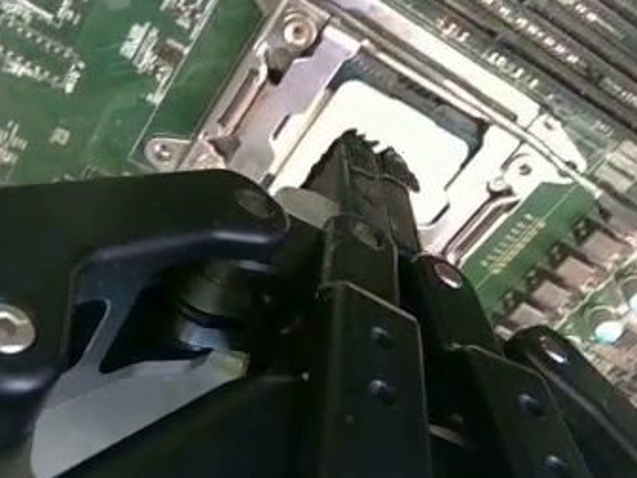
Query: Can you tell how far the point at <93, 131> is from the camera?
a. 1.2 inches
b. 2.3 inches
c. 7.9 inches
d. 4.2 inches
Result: c.
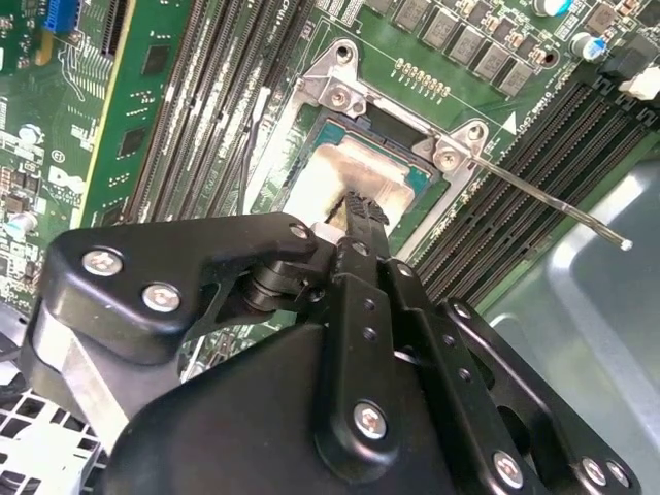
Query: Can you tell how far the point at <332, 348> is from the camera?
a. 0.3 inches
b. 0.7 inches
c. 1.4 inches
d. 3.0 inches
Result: d.
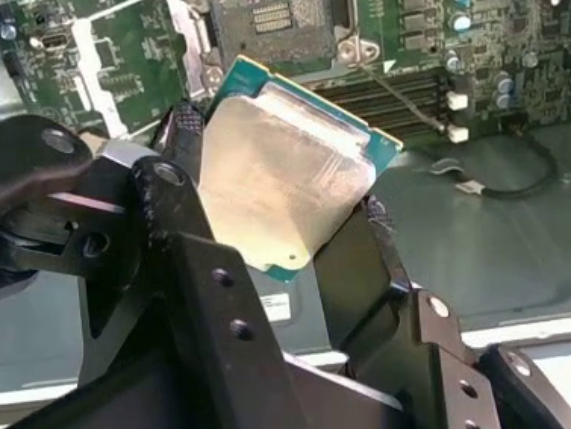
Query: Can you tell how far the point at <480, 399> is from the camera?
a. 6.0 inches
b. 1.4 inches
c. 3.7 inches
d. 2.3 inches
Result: c.
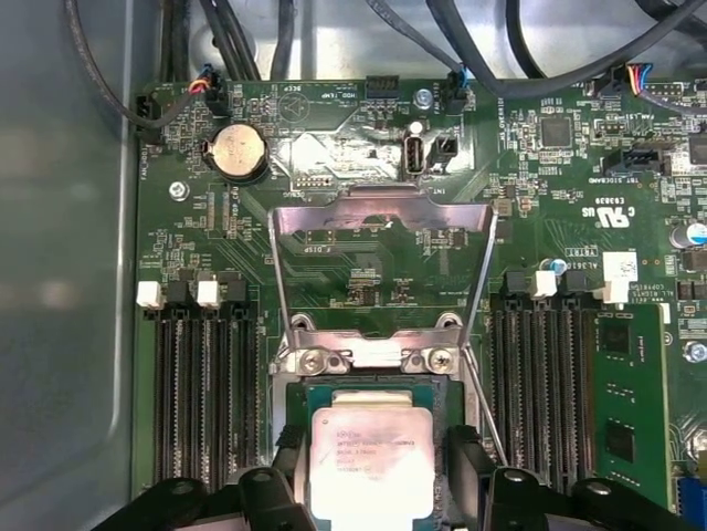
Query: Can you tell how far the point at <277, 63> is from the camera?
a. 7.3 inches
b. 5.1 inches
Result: a.
